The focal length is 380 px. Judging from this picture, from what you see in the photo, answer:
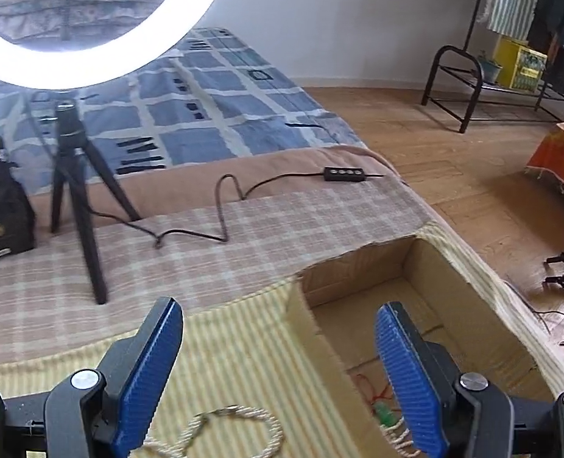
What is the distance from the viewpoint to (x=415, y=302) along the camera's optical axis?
1.311 ft

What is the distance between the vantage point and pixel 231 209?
1.616 ft

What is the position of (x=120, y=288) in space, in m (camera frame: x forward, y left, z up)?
(0.373, 0.172, -0.065)

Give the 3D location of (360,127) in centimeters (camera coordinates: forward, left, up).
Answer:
(151.9, -33.4, 42.5)

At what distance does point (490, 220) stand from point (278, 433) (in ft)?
3.740

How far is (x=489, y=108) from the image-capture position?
6.755ft

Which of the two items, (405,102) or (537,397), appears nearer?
(537,397)

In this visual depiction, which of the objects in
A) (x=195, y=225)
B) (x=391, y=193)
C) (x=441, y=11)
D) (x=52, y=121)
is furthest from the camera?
(x=441, y=11)

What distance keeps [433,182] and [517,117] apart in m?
1.451

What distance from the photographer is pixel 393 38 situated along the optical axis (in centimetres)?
177.8

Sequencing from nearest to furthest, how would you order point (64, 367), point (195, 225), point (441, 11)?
point (64, 367) < point (195, 225) < point (441, 11)

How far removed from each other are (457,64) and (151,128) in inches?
74.38

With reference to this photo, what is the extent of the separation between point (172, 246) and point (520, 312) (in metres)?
0.449

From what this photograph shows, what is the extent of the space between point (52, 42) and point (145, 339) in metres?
0.280

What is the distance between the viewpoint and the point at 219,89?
858mm

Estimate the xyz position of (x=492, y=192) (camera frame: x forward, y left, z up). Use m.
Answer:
(1.290, -0.816, 0.132)

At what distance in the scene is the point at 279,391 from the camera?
1.025 ft

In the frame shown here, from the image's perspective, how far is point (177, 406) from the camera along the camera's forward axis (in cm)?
28.8

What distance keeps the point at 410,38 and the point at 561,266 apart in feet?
4.773

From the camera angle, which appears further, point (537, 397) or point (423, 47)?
point (423, 47)

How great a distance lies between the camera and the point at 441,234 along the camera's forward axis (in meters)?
0.500

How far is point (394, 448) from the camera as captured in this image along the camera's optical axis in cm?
22.2

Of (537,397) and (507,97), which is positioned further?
(507,97)
